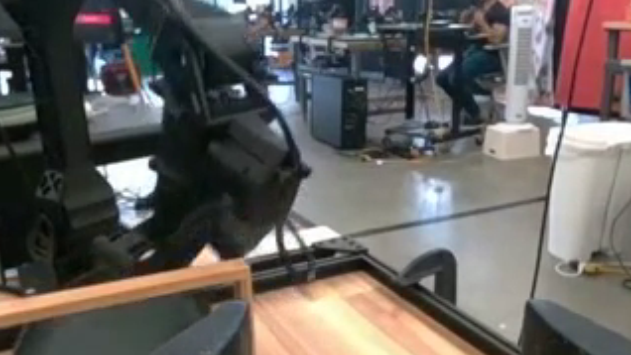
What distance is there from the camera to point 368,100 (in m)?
5.240

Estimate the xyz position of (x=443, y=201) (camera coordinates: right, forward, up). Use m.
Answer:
(0.789, 3.946, -0.150)

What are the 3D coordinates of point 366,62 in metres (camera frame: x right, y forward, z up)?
(0.441, 5.608, 0.983)

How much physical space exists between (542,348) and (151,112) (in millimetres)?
1273

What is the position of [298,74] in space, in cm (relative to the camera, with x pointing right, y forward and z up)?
(-14.1, 571.4, 89.4)

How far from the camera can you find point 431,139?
5.089 meters

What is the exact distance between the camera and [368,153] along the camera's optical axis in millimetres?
5038

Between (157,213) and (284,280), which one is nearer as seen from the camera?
(157,213)

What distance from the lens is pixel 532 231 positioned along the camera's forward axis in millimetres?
3423

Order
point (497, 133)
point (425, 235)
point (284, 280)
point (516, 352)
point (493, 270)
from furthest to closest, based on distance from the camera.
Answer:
point (497, 133), point (425, 235), point (493, 270), point (284, 280), point (516, 352)

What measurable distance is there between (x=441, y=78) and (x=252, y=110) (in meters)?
4.829

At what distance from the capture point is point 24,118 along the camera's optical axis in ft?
3.314

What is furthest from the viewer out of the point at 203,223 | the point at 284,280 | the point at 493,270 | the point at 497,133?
the point at 497,133

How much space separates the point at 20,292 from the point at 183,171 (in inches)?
15.84

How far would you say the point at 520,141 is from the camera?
486.2cm

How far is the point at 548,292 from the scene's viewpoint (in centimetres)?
273.0

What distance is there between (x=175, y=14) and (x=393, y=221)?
3.160 meters

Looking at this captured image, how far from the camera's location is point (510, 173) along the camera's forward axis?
14.763ft

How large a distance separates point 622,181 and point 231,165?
282.0cm

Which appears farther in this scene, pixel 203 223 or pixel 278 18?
pixel 278 18

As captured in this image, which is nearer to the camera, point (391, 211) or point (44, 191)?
point (44, 191)

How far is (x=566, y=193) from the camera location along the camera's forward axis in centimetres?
296.8

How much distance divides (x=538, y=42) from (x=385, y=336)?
185.59 inches
